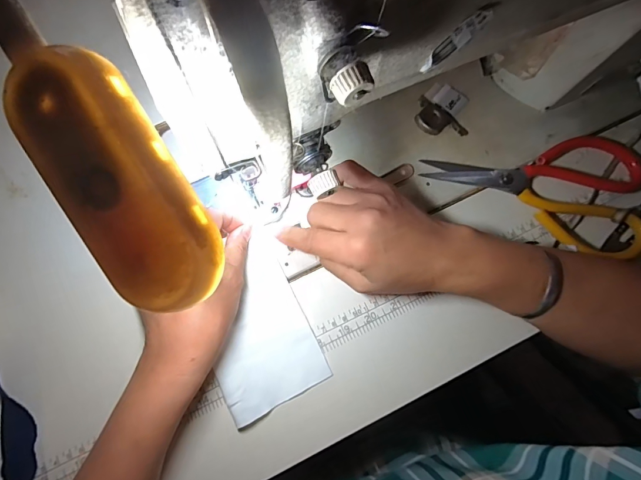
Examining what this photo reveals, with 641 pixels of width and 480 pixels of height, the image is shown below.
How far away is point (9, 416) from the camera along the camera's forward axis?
279 mm

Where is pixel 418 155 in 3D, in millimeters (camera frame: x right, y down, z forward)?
(90, -79, 348)

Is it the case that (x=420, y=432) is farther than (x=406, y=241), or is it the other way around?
(x=420, y=432)

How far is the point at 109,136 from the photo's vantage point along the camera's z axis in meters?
0.09

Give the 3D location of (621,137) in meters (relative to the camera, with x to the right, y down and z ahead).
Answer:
(0.286, -0.099, 0.366)

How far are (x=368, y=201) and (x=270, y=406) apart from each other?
17.9cm

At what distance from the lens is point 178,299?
97 mm

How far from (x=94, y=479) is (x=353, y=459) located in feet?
0.92

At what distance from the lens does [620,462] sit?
9.41 inches

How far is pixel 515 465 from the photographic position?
0.29 metres

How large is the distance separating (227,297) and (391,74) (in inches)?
7.05

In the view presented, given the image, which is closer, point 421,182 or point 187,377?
point 187,377

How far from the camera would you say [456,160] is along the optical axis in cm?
35.0

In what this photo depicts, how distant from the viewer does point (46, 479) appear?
0.28 metres

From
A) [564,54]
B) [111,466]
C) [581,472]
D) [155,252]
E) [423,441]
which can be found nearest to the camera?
[155,252]

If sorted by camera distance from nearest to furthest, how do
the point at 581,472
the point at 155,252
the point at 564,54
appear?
the point at 155,252, the point at 581,472, the point at 564,54

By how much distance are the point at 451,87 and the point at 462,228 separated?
0.16 metres

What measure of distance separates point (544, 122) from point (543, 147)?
30 mm

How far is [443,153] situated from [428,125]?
3.0 centimetres

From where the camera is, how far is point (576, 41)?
294 millimetres

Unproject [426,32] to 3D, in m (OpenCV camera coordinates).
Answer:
(0.043, -0.084, 0.150)

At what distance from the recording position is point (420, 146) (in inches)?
13.81
